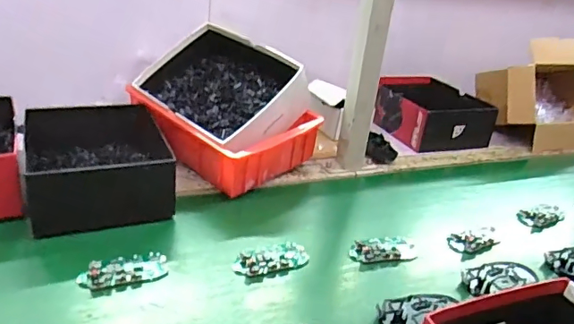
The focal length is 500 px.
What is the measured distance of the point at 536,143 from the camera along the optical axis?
1062mm

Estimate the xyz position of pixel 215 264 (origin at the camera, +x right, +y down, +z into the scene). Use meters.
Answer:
(-0.090, 0.129, 0.622)

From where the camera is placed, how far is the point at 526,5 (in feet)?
5.366

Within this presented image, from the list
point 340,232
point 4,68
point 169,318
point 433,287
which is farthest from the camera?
point 4,68

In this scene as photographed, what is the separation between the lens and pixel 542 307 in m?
0.516

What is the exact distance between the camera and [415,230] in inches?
30.12

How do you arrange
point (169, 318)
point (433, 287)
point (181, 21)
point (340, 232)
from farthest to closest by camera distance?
point (181, 21) → point (340, 232) → point (433, 287) → point (169, 318)

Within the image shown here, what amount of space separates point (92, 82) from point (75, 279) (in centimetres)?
66.2

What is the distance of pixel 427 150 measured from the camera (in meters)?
1.004

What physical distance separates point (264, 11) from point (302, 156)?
0.354 meters

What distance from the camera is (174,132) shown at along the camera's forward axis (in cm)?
80.3

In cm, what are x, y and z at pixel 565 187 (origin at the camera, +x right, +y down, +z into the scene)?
(52.9, 4.8, 94.1)

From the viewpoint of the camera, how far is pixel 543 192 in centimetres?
92.4

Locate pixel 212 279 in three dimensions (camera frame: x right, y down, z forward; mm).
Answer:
(-90, 142, 598)

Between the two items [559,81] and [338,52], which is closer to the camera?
[338,52]

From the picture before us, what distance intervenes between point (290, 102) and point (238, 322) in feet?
1.204

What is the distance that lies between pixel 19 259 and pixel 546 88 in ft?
3.781

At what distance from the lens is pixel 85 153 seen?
80.7cm

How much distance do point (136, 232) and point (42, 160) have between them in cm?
24.3

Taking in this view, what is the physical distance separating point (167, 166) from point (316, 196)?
295mm

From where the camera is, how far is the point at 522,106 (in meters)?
1.041

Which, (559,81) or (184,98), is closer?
(184,98)

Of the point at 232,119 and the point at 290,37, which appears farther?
the point at 290,37
